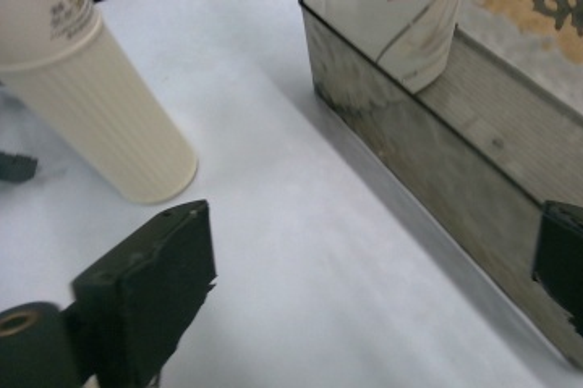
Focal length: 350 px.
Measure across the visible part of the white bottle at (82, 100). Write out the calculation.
Physical size ~ 4.6 cm
Edges: (49, 123), (131, 68)
Size in the image = sqrt((131 - 49)**2 + (123 - 68)**2) = 99 px
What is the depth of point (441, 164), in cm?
17.9
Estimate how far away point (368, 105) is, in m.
0.21
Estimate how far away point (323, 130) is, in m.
0.26
